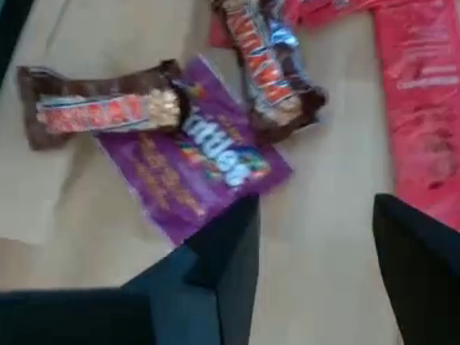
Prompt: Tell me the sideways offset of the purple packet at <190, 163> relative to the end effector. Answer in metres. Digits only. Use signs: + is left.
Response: 0.059

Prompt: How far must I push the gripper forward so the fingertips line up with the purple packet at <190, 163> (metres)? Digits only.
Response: 0.091

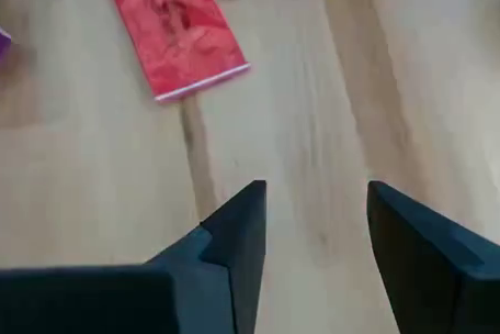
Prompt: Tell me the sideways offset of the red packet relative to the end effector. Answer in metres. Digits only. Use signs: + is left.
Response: 0.072

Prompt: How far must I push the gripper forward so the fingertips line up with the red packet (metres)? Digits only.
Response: 0.093

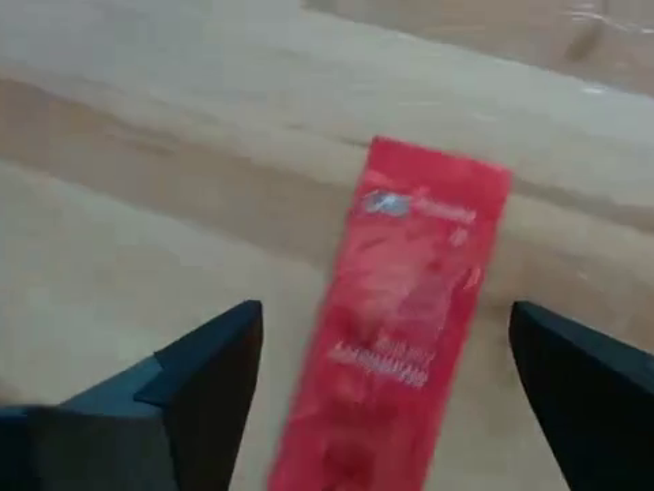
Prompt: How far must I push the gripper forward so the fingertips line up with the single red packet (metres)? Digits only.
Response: 0.029

